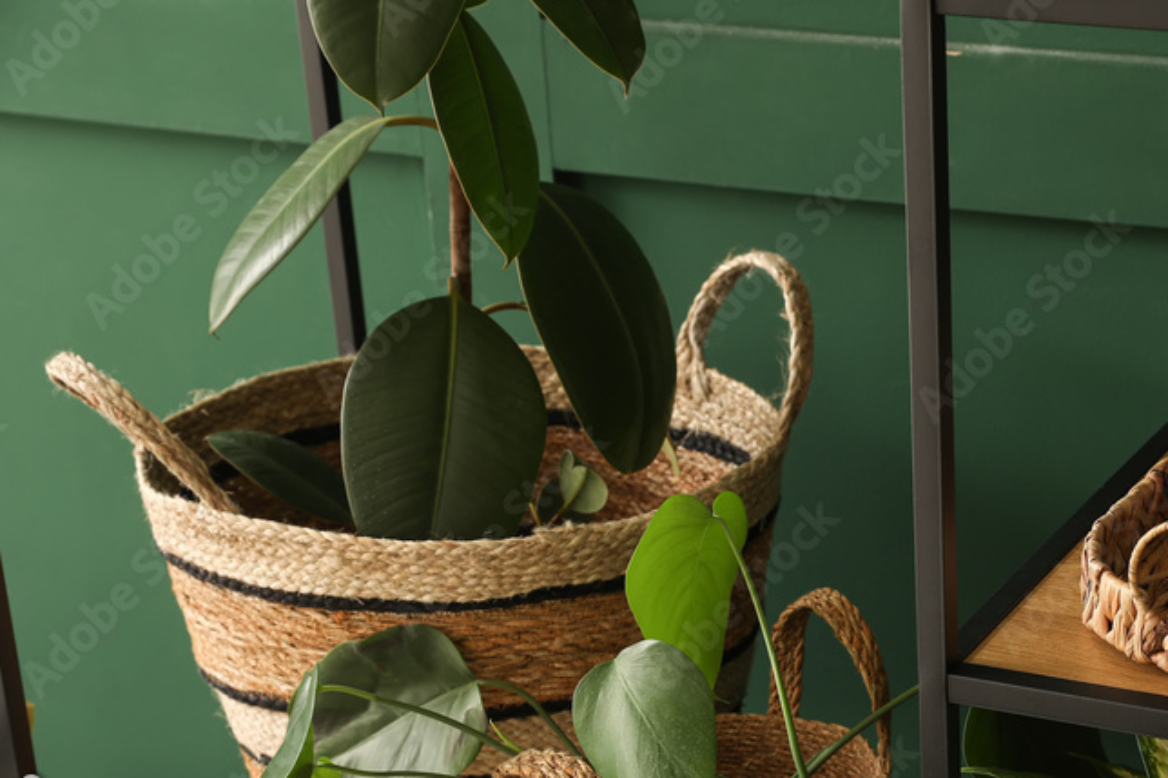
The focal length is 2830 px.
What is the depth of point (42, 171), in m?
2.407
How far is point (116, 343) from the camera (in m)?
2.446
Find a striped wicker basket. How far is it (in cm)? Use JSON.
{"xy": [452, 590], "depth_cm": 177.2}
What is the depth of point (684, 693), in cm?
159.6
